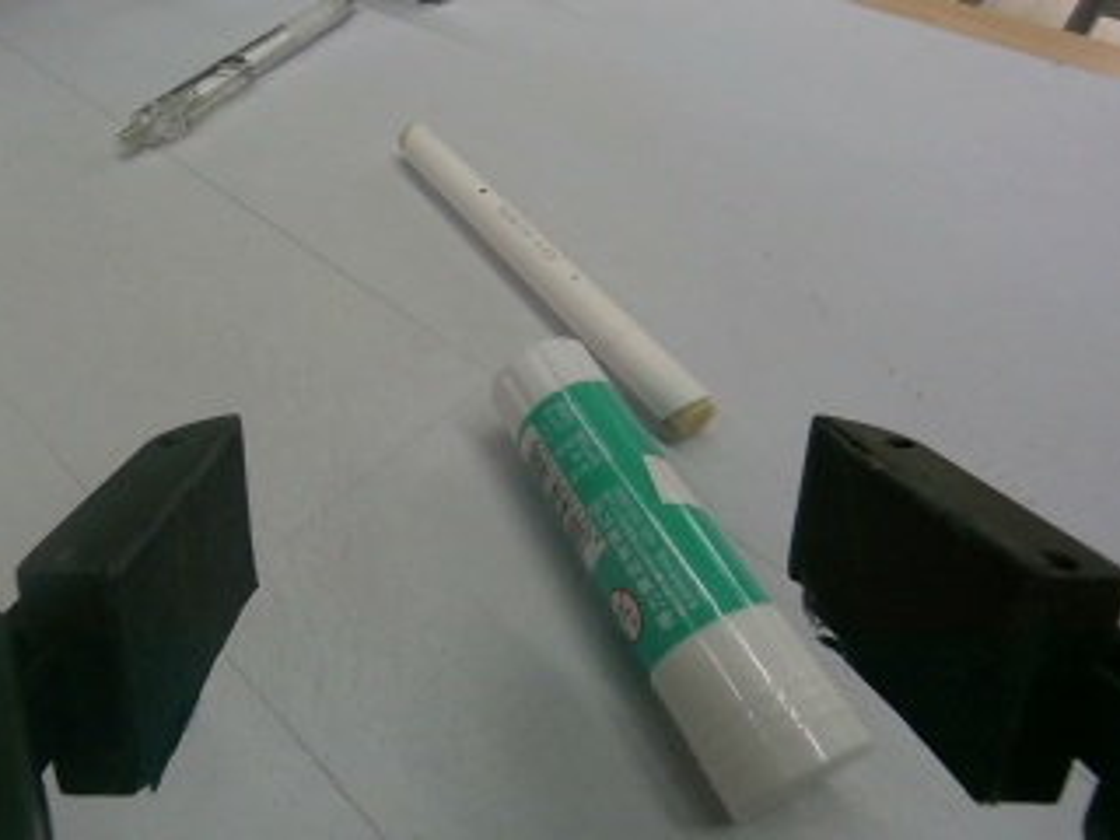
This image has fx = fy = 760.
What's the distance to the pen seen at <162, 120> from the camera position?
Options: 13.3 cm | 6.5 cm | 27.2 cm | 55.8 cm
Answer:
27.2 cm
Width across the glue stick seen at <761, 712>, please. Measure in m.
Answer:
0.024 m
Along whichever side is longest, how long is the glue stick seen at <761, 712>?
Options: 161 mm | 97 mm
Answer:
97 mm
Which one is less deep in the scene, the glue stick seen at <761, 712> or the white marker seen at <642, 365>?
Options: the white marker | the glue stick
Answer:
the glue stick
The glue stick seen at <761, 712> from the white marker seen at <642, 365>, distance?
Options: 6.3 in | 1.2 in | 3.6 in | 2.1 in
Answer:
3.6 in
